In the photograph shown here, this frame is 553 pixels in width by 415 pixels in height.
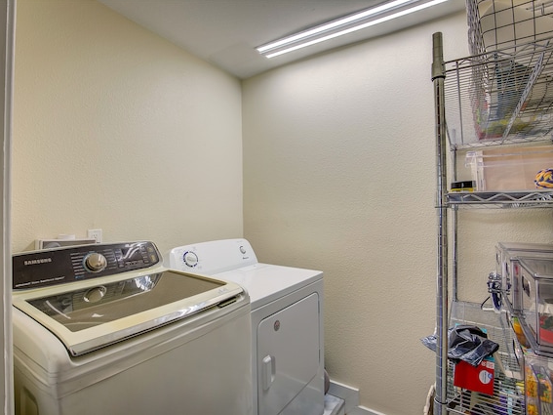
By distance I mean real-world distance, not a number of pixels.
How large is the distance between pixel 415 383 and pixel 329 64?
7.20 feet

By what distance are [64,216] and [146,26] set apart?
1.25 m

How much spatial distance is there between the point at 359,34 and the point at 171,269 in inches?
72.8

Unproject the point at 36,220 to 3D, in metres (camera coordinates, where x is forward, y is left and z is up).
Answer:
(1.25, 1.13, -0.06)

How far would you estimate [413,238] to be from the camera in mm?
1722

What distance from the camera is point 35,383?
574 millimetres

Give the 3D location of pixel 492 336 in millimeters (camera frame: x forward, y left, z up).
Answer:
(1199, -917, -549)

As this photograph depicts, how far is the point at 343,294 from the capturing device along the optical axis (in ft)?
6.38

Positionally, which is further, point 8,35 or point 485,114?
point 485,114

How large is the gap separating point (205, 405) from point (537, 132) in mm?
1819

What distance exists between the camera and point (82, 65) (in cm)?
142

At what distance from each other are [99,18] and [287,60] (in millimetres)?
1249

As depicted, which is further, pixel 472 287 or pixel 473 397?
pixel 472 287

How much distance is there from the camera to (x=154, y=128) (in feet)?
5.72

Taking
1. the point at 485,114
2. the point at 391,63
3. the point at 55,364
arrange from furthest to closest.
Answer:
the point at 391,63 > the point at 485,114 > the point at 55,364

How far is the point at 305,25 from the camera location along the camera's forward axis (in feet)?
5.60

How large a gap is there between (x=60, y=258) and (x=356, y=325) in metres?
1.74

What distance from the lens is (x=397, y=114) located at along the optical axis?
5.82 feet

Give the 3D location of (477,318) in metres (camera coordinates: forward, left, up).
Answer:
(1.38, -0.99, -0.55)

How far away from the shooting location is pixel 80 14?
1.41 m

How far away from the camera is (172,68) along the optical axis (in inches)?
73.0

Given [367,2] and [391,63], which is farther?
[391,63]

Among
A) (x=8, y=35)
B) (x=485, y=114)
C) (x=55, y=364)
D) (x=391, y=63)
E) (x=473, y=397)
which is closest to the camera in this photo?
(x=8, y=35)
